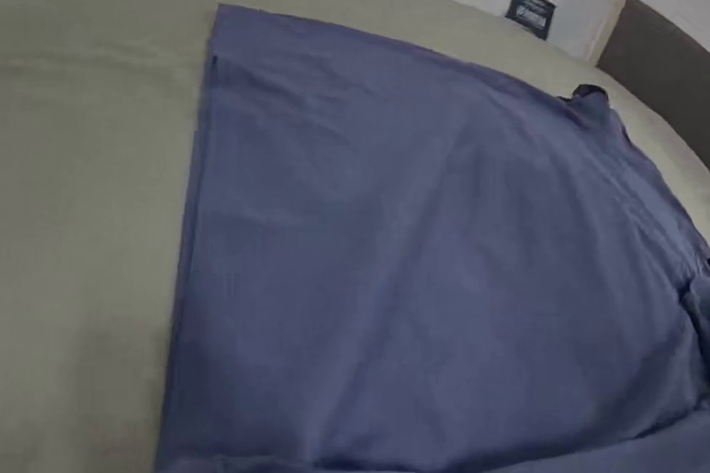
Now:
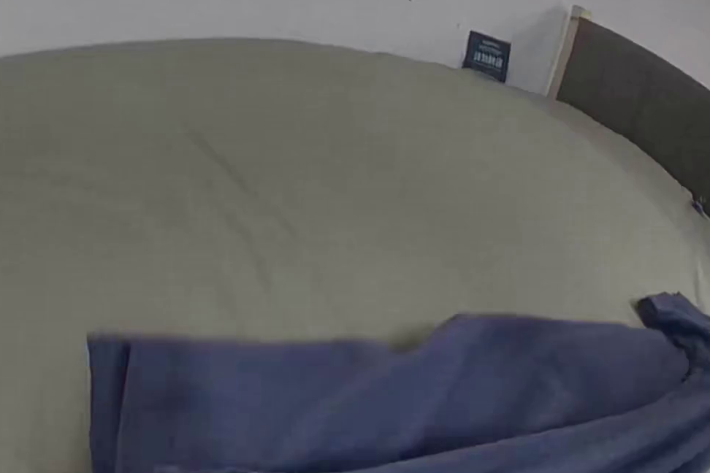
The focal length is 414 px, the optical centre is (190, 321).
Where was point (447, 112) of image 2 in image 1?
[483, 49]
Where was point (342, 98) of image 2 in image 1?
[379, 17]
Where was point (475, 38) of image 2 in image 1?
out of view
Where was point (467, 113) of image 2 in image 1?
[504, 54]
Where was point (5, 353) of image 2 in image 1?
[24, 185]
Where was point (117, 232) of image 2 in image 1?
[146, 91]
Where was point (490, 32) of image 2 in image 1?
out of view
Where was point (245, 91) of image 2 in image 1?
out of view
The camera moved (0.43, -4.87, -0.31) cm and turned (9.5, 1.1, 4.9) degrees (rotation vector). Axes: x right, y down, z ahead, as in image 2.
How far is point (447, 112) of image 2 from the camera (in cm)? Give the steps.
Match in image 1: (483, 49)
Lens distortion: too large to triangulate
Depth ≈ 51.5 cm
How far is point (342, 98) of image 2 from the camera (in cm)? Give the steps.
Match in image 1: (379, 17)
Lens distortion: too large to triangulate
Depth ≈ 50.5 cm
